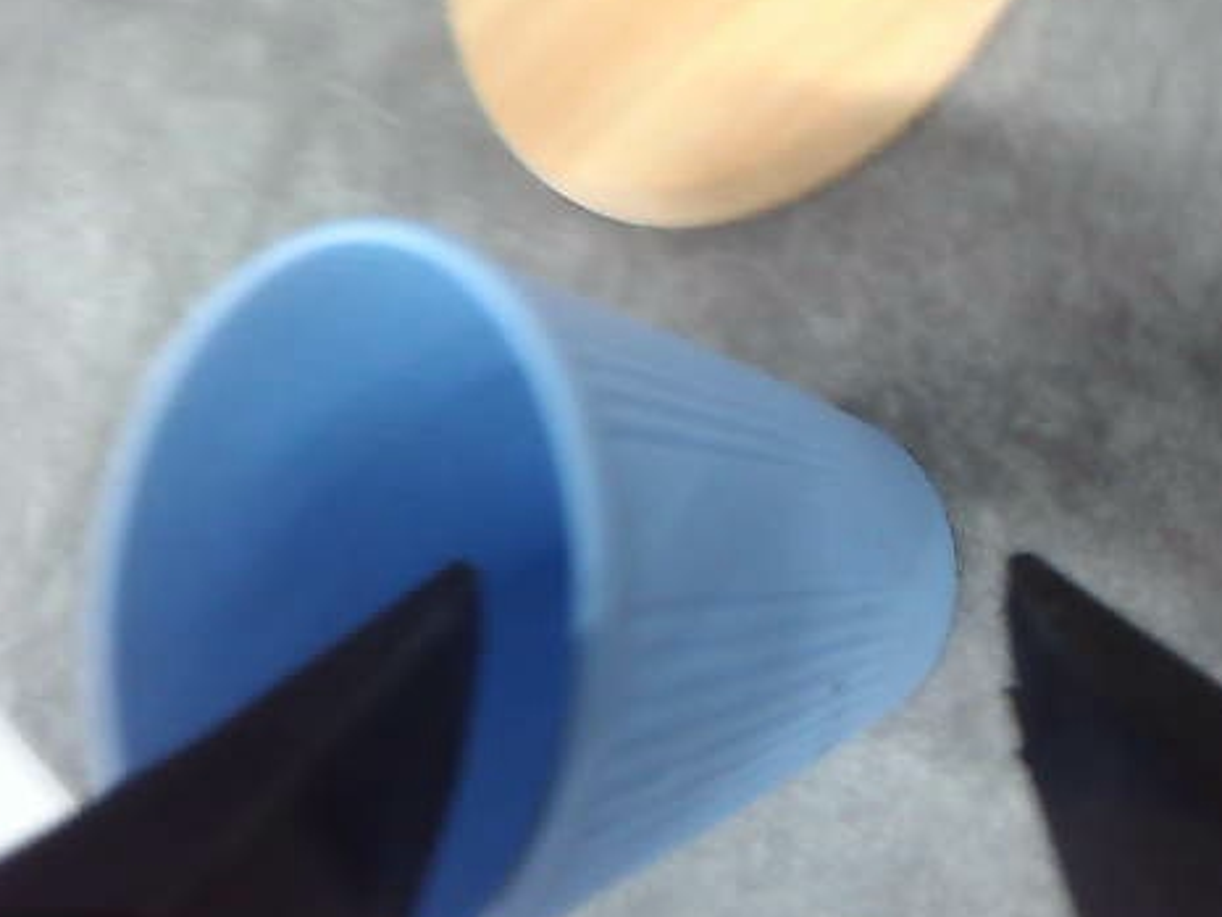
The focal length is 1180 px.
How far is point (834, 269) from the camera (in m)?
0.22
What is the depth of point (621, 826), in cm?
10.9
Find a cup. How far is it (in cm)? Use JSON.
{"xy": [710, 560], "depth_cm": 12.2}
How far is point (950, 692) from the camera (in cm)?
19.7
